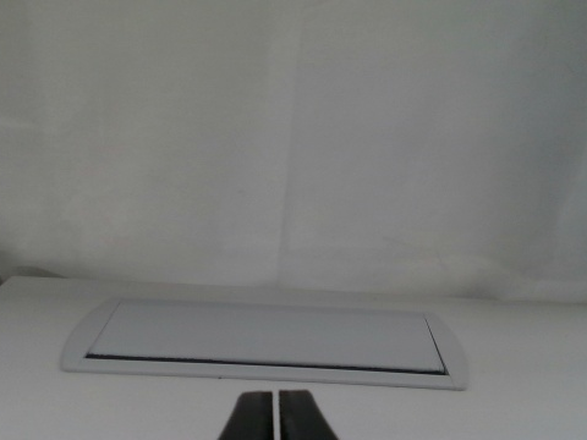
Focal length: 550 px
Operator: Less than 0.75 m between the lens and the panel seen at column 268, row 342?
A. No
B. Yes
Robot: B
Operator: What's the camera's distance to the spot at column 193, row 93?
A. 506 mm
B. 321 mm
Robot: A
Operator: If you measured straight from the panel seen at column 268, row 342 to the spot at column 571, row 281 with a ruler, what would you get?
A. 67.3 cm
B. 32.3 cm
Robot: B
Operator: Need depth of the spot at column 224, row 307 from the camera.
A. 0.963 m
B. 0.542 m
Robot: B
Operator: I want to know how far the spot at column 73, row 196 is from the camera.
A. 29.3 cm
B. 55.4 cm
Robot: B
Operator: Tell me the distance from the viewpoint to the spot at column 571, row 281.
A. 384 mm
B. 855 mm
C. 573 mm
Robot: C
